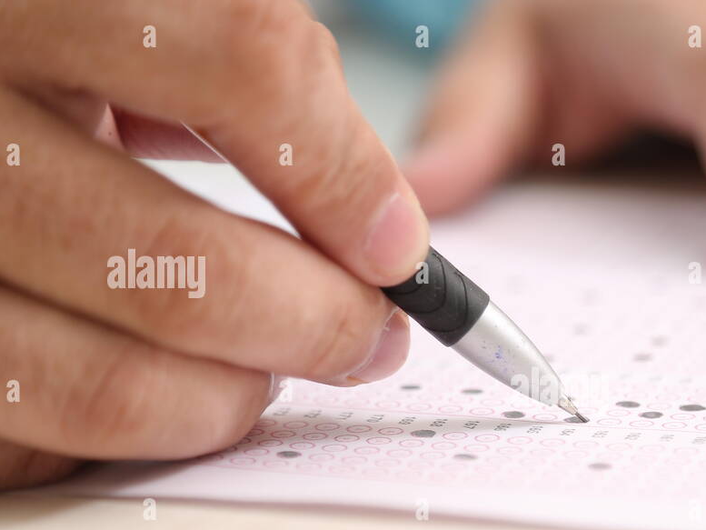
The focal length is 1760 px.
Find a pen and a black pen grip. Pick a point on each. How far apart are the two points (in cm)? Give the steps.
Pen: at (470, 326), depth ≈ 26.4 cm
Black pen grip: at (441, 299), depth ≈ 26.0 cm
Difference in the image plane ≈ 0.6 cm
Depth difference = 26.4 − 26.0 = 0.4 cm
Distance = √(difference in the image plane² + depth difference²) = √(0.6² + 0.4²) = 0.7 cm
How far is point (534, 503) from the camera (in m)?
0.245
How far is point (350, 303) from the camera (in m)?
0.254
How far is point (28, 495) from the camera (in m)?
0.256
